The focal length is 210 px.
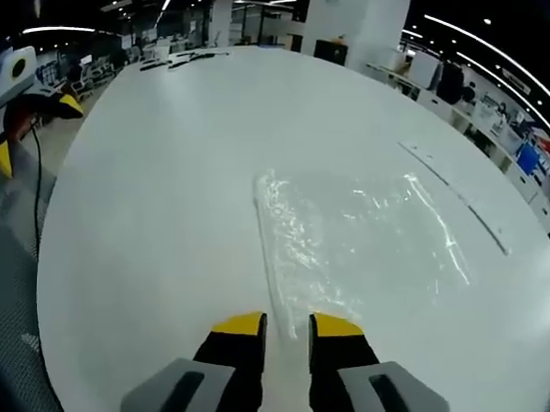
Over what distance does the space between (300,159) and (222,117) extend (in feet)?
0.523

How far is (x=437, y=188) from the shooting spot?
0.842ft

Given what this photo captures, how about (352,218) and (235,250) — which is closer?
(235,250)

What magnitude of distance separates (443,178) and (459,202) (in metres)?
0.057

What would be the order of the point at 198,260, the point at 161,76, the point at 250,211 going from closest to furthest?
the point at 198,260 < the point at 250,211 < the point at 161,76

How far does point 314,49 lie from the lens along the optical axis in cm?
212.2

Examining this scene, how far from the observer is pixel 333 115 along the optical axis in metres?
0.369

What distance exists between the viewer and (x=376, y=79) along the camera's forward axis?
88.25 inches

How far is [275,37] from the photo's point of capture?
4.669m

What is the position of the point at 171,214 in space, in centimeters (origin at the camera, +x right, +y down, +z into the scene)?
(-9.5, 0.8, 17.6)

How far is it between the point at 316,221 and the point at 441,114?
2.269 metres

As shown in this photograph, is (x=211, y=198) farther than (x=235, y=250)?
Yes

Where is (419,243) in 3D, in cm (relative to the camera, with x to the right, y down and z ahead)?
(15.1, 3.9, 18.1)

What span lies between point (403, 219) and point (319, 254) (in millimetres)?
114

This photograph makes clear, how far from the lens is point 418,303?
0.449 feet

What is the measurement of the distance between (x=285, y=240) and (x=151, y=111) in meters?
0.368

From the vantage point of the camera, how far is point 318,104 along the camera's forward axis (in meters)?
0.402

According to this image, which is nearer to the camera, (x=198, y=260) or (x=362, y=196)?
(x=198, y=260)

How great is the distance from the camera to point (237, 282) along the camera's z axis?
0.143m

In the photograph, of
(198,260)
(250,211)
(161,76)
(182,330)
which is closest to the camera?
(182,330)

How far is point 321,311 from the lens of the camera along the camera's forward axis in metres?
0.133

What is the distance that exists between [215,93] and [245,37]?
640.4 cm

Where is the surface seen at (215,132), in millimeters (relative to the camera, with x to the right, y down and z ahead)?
(-86, -105, 279)
